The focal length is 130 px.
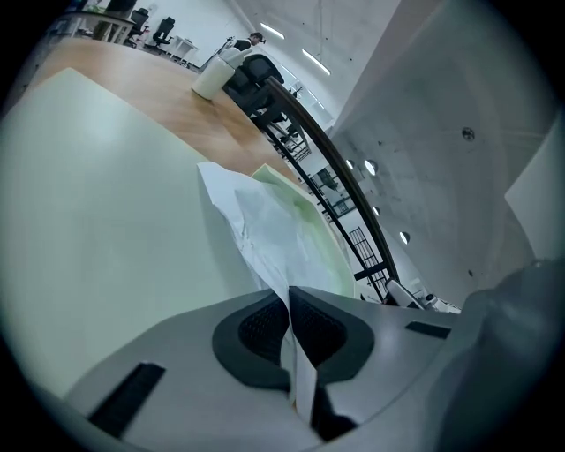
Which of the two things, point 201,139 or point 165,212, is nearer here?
point 165,212

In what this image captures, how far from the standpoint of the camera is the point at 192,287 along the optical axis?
8.8cm

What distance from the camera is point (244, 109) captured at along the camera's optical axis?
676 mm

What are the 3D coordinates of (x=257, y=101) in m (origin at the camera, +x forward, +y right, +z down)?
(0.640, -0.163, -0.758)

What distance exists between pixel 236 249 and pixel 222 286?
0.045 metres

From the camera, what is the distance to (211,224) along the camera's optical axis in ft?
0.436

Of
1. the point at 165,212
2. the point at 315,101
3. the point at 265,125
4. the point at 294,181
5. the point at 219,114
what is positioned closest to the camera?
the point at 165,212

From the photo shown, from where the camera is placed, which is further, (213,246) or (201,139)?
(201,139)

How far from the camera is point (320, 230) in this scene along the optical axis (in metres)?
0.339

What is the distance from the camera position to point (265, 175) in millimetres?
232

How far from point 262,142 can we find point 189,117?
1.214ft

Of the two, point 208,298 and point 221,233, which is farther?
point 221,233

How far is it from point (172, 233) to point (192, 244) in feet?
0.067

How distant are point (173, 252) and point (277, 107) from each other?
2.943 ft

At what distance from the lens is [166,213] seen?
0.307 ft

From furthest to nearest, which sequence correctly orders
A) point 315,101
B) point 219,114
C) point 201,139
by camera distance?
1. point 315,101
2. point 219,114
3. point 201,139

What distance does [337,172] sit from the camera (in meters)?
0.729

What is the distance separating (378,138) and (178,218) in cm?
540.0

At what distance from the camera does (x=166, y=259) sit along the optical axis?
0.079 m

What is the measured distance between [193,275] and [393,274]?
4.655 feet

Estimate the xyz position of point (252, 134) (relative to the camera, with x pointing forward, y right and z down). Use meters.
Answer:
(0.472, -0.128, -0.361)

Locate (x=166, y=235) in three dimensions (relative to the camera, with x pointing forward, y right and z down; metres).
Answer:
(0.087, -0.094, 0.009)

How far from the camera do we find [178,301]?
0.073m
